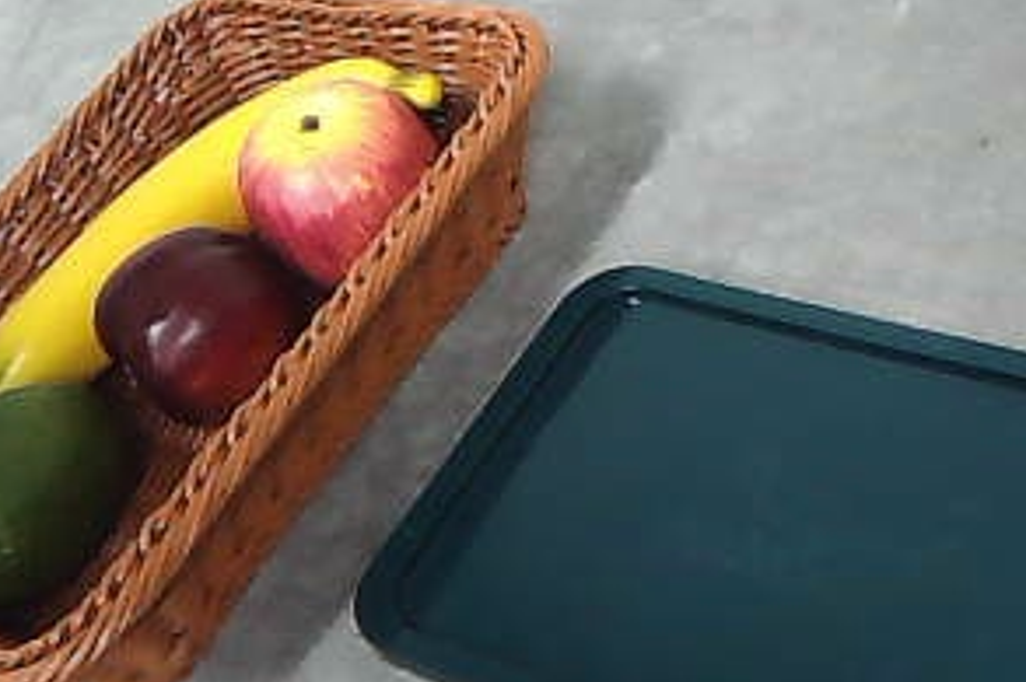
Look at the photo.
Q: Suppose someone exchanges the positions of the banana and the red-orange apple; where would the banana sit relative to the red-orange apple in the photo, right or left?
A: Right
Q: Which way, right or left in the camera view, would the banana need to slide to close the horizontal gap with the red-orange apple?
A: Right
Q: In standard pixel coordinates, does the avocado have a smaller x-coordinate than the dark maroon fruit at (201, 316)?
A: Yes
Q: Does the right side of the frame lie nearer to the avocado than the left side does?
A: No
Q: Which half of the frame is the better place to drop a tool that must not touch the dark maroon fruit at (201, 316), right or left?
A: Right
